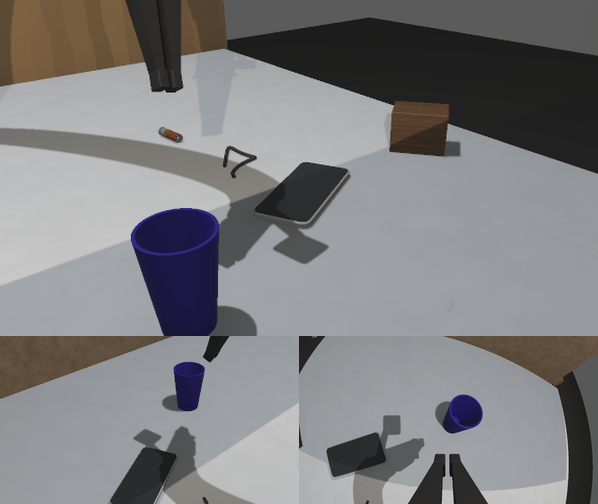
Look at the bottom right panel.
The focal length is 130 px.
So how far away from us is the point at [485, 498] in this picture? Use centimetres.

Approximately 30 centimetres.

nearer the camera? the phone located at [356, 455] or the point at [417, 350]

The phone located at [356, 455] is closer to the camera.

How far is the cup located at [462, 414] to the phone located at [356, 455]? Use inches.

That's roughly 10 inches.

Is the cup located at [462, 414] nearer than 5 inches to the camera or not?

no

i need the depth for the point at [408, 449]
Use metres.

It's roughly 0.29 metres from the lens.

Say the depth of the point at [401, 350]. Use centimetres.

The point at [401, 350] sits about 37 centimetres away.

